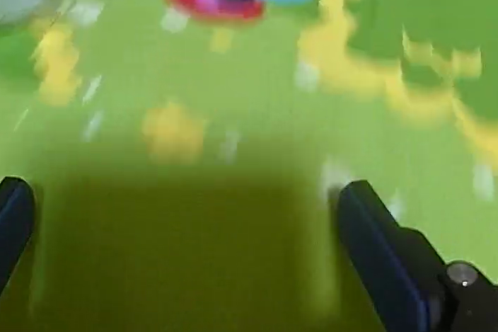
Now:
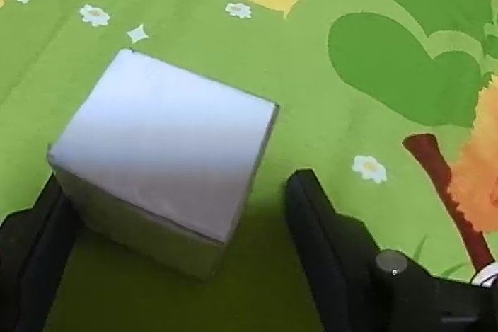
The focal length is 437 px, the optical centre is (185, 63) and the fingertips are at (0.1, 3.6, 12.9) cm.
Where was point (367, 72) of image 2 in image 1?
out of view
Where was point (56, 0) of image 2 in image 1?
[280, 150]
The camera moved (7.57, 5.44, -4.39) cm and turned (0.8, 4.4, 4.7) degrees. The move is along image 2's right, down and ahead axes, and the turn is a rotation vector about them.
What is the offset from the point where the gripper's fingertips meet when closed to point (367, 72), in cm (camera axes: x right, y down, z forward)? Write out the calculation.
Match in image 1: out of view, so can't triangulate
Estimated depth ≈ 15.5 cm
Right of the camera ≈ 6.9 cm
Down from the camera ≈ 0.3 cm
From the fingertips = (right, down, depth) − fingertips = (6.9, 0.3, 15.5) − (0.1, 3.6, 12.9) = (6.8, -3.3, 2.6) cm
Between the fingers? no
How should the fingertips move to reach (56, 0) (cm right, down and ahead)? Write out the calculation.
Match in image 1: (280, 150)
Lens distortion: small
Corrected for the turn = (280, 150) rotated by (-0.8, -4.4, -4.7) degrees = (253, 148)
Disparity in x = 253 − 56 = 197 px
Pixels from centre = 253 − 185 = 68 px
Depth = (focal length × move right − pixels from centre × move ahead) ÷ disparity = (437 × 7.57 − 68 × (-4.39)) ÷ 197 = (3308.09 − (-298.52)) ÷ 197 = 3606.61 ÷ 197 = 18.3 cm
Right of the camera ≈ -5.6 cm
Down from the camera ≈ -2.8 cm
From the fingertips = (right, down, depth) − fingertips = (-5.6, -2.8, 18.3) − (0.1, 3.6, 12.9) = (-5.7, -6.4, 5.4) cm
Between the fingers? no
